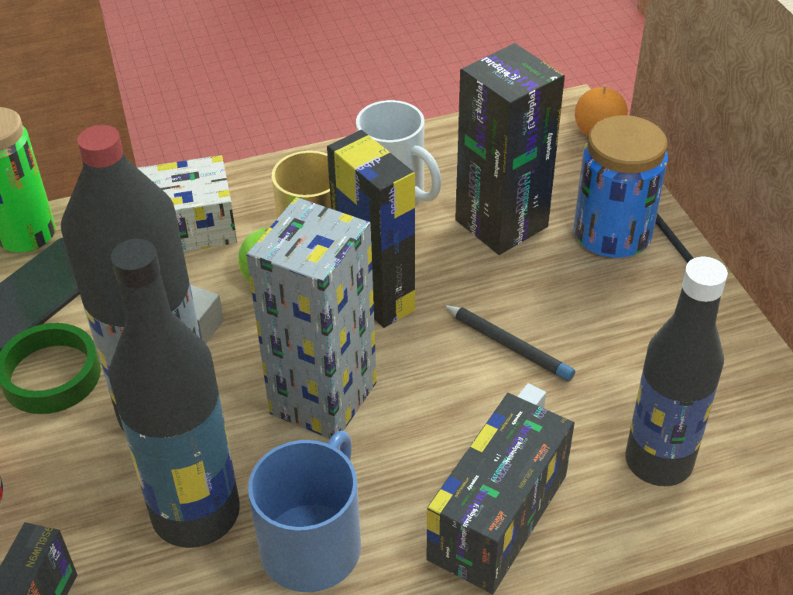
Input: What distance separates the spot at (39,291) from the camera? Use centimeters.
Output: 116
Input: Do you think the marker seen at (513,343) or the box seen at (498,492) is closer to the camera?
Output: box
Input: Which is more close to camera, the bottle seen at (679,381) or the spot at (258,235)?
Output: bottle seen at (679,381)
Input: Which of the mug seen at (305,500) and the spot at (633,294) is at the front, depth-wise?
Output: mug seen at (305,500)
